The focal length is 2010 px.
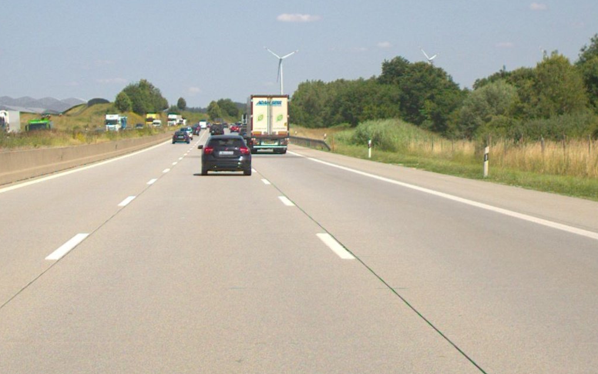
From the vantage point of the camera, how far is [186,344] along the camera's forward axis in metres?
14.4

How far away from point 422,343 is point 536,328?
4.90 ft

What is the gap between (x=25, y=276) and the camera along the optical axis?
20809 millimetres

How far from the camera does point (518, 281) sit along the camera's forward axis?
2037cm

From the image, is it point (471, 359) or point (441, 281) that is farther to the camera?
point (441, 281)

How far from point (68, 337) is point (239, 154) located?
54.2 metres

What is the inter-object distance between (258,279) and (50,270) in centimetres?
248

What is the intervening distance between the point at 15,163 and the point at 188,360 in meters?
44.8

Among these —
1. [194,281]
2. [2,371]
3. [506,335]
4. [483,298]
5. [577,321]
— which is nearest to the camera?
[2,371]

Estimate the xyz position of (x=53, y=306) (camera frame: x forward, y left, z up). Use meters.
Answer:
(17.41, 2.13, -1.02)

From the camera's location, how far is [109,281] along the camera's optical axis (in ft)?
65.7

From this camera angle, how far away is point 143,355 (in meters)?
13.7

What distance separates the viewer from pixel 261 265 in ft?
75.1

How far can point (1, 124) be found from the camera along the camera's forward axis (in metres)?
61.6

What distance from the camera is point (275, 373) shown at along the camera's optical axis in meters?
12.8

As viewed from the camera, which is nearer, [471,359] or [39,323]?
[471,359]

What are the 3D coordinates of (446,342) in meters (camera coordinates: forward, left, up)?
(14.68, -1.07, -1.12)

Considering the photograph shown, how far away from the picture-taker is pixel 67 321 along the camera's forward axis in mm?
16027

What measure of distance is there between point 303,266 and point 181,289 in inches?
151

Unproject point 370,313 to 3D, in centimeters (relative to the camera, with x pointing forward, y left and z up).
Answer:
(1705, -60, -105)

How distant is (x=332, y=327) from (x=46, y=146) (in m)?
54.4

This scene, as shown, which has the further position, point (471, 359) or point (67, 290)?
point (67, 290)

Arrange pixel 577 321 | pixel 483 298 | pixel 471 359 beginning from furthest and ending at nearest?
pixel 483 298 → pixel 577 321 → pixel 471 359
